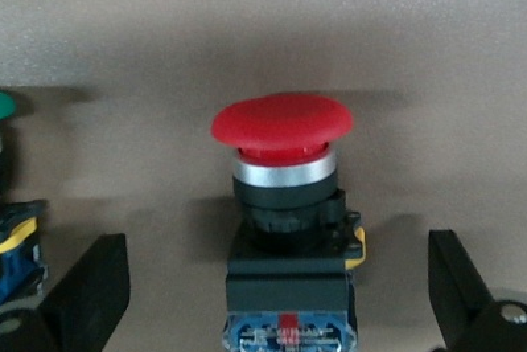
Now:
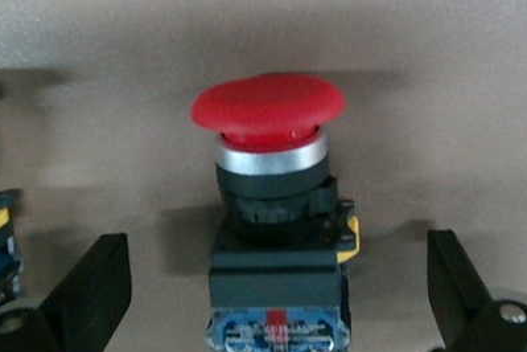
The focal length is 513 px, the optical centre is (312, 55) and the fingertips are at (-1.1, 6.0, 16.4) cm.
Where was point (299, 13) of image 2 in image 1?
[310, 37]
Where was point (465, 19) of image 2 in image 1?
[464, 43]
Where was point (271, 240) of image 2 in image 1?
[284, 248]
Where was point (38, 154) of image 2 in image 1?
[64, 166]
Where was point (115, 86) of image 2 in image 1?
[137, 104]
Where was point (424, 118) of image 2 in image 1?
[426, 135]
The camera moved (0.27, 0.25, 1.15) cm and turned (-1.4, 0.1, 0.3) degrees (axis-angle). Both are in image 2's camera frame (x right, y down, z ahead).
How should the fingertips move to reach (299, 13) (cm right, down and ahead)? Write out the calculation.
Same point in image 1: (310, 37)
Lens distortion: small
Corrected for the turn = (310, 37) rotated by (1.4, -0.1, -0.3) degrees = (309, 24)
Disparity in y = 24 − 13 = 11 px
Pixels from centre = 24 − 55 = -31 px
Depth = (focal length × move down − pixels from centre × move ahead) ÷ disparity = (513 × 0.25 − (-31) × 1.15) ÷ 11 = (128.25 − (-35.65)) ÷ 11 = 163.9 ÷ 11 = 14.9 cm
Right of the camera = (x − centre x) × depth ÷ focal length = (299 − 312) × 14.9 ÷ 513 = -0.4 cm
Down from the camera = (y − centre y) × depth ÷ focal length = (13 − 55) × 14.9 ÷ 513 = -1.2 cm
Offset = (right, down, depth) − fingertips = (-0.4, -1.2, 14.9) − (-1.1, 6.0, 16.4) = (0.7, -7.2, -1.5) cm
If I closed now, would that point be between the fingertips? no
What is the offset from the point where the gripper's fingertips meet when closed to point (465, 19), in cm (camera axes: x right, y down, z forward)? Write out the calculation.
Same point in image 1: (464, 43)
Lens distortion: small
Corrected for the turn = (464, 43) rotated by (1.4, -0.1, -0.3) degrees = (463, 30)
Disparity in y = 30 − 19 = 11 px
Pixels from centre = 30 − 55 = -25 px
Depth = (focal length × move down − pixels from centre × move ahead) ÷ disparity = (513 × 0.25 − (-25) × 1.15) ÷ 11 = (128.25 − (-28.75)) ÷ 11 = 157 ÷ 11 = 14.3 cm
Right of the camera = (x − centre x) × depth ÷ focal length = (465 − 312) × 14.3 ÷ 513 = 4.3 cm
Down from the camera = (y − centre y) × depth ÷ focal length = (19 − 55) × 14.3 ÷ 513 = -1.0 cm
Offset = (right, down, depth) − fingertips = (4.3, -1.0, 14.3) − (-1.1, 6.0, 16.4) = (5.4, -7.0, -2.1) cm
If I closed now, would that point be between the fingertips? no
